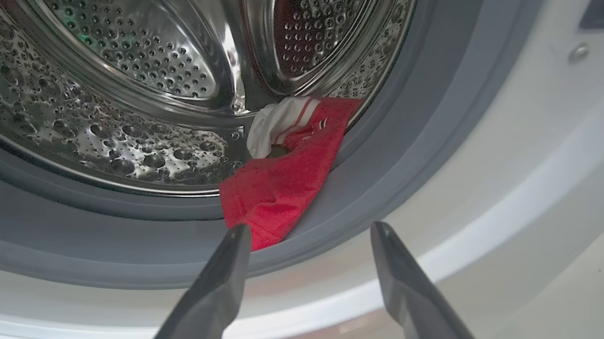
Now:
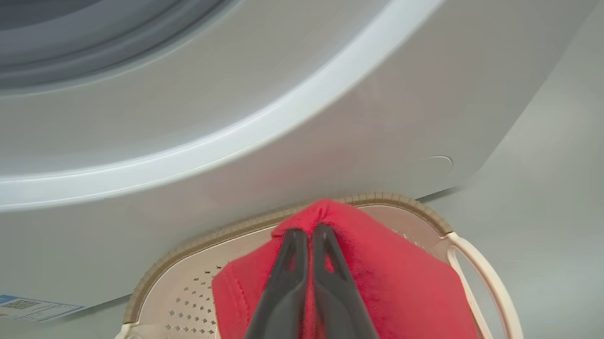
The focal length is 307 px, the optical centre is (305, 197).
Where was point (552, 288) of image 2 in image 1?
out of view
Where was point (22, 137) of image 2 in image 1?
[143, 307]
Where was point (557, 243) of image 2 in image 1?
out of view
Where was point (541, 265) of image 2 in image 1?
out of view
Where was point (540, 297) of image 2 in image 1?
out of view
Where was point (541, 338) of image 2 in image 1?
out of view
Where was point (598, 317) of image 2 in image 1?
out of view
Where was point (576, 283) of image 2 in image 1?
out of view
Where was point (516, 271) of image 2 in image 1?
out of view
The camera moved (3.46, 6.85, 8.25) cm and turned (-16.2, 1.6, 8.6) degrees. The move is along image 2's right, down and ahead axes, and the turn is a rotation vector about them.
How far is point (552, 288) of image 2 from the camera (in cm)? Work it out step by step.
Same point in image 1: out of view, so can't triangulate
Depth ~ 38.6 cm
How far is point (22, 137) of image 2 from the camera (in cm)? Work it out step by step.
Same point in image 1: (143, 307)
Lens distortion: too large to triangulate
Depth ~ 16.2 cm
